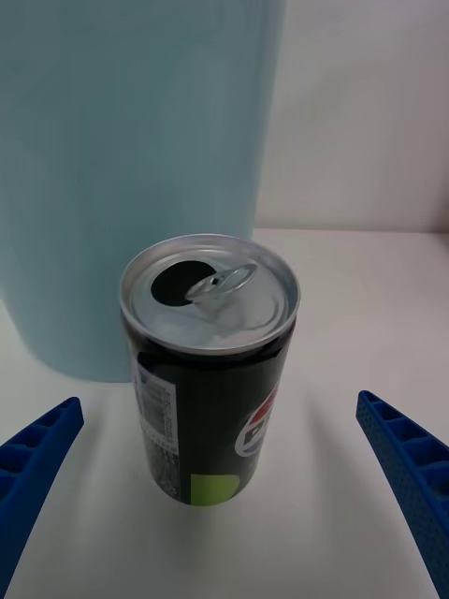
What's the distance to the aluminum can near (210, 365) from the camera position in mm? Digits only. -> 94
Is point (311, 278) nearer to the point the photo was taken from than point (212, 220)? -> no
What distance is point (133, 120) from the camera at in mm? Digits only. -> 115
